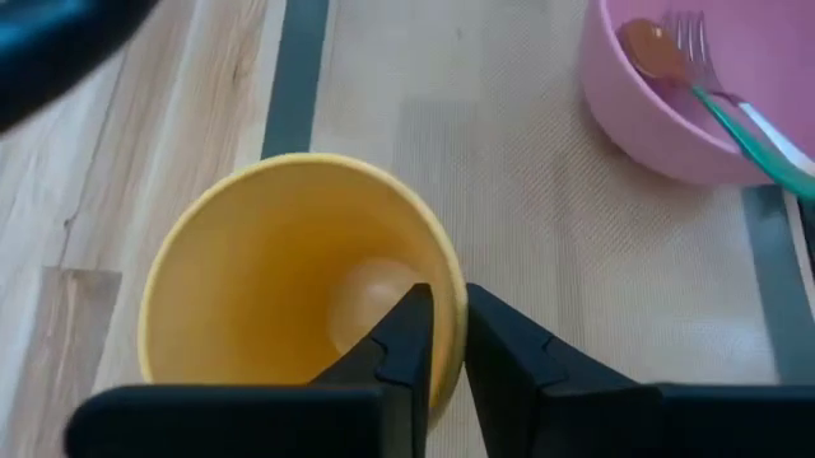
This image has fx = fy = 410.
- When painting this scene from back to front, would the yellow cup seen at 310,239 be painted before the utensil seen at 652,50?
- No
- Leaving out the nearer of the utensil seen at 652,50 and the green handle seen at 796,180 to the camera, is the green handle seen at 796,180 the one left?
- No
- Does the silver fork seen at 683,23 sit sideways between the yellow cup seen at 310,239 and the image's left edge?
- No
- If the gripper closed right now aiming at the utensil seen at 652,50, on which side of the gripper, from the camera's view, would the utensil seen at 652,50 be left behind, right or left?
- Right
- Sliding a ruler held flat across the picture from its top edge downward, which of the silver fork seen at 683,23 or the green handle seen at 796,180 does the ruler reach first?
- The silver fork
- A lid slides in horizontally and hides the utensil seen at 652,50 only after hiding the yellow cup seen at 310,239. From which side of the image does it enter: left or right?
- Left
